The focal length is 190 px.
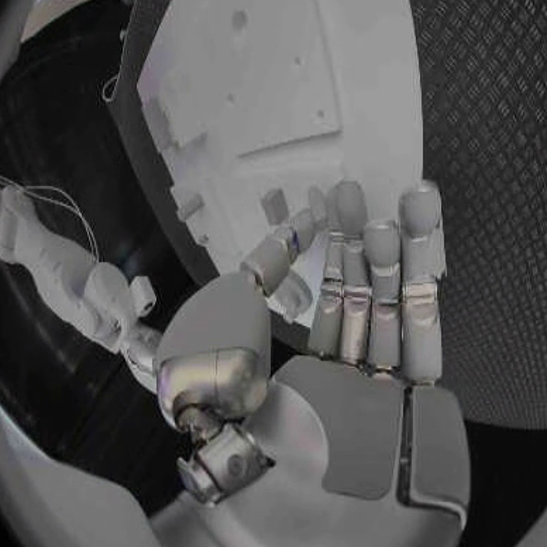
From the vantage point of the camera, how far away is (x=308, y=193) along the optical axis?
0.138 meters

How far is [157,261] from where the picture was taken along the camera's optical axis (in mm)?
1245

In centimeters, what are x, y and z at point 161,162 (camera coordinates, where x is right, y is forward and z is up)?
(-23.1, 32.3, 16.9)

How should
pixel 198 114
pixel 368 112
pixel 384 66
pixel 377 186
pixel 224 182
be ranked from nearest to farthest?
1. pixel 384 66
2. pixel 368 112
3. pixel 377 186
4. pixel 198 114
5. pixel 224 182

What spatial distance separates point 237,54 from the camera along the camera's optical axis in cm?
10.2

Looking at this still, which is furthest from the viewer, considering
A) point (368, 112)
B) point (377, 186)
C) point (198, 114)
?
point (198, 114)

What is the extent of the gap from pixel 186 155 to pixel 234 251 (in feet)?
0.436

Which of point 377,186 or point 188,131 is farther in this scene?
point 188,131

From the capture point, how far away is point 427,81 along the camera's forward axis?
0.184 ft

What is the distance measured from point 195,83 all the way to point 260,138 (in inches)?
3.76

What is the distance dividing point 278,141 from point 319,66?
55mm

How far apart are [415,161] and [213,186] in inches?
8.75

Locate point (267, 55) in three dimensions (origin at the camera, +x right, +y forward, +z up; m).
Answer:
(-0.009, 0.092, 0.114)

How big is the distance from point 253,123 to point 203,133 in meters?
0.083

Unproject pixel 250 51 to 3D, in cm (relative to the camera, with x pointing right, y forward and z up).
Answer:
(-2.2, 9.6, 12.3)

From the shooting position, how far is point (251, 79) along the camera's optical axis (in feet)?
0.359

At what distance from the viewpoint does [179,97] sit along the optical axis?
0.153 meters

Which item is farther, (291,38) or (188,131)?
(188,131)

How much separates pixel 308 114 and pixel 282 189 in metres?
0.058

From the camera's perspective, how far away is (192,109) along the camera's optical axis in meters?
0.163

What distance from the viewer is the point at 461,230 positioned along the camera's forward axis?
0.085m

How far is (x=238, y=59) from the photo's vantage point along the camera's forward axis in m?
0.105

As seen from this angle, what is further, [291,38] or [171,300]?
[171,300]
